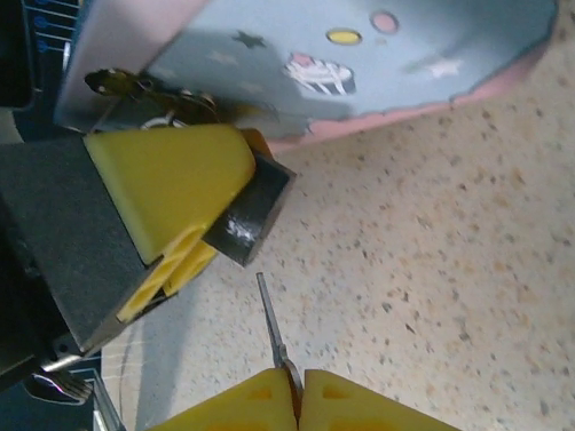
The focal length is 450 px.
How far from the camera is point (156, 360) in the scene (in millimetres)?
407

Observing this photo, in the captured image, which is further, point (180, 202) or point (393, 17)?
point (180, 202)

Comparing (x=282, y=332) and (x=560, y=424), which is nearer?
(x=560, y=424)

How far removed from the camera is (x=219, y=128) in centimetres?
11.9

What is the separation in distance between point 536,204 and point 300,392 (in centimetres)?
7.4

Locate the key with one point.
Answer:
(272,318)

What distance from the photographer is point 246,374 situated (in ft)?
0.80

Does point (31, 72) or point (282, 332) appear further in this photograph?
point (282, 332)

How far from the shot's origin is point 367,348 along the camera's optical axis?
16.0 centimetres

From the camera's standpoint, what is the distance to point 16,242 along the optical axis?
127 mm

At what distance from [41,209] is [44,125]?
2.217ft

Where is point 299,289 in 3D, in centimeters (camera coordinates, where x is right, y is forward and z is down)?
(0.5, 20.0, 3.3)

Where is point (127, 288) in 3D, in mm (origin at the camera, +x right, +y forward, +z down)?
(-40, 113, 19)

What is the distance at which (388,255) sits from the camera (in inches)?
5.99

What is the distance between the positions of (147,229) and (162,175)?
0.01m

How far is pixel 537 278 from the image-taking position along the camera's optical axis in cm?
10.7

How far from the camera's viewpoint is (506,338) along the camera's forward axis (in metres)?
0.11

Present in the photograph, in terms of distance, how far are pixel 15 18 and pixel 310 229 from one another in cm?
13.3

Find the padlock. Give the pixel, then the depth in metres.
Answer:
[252, 213], 0.127 metres
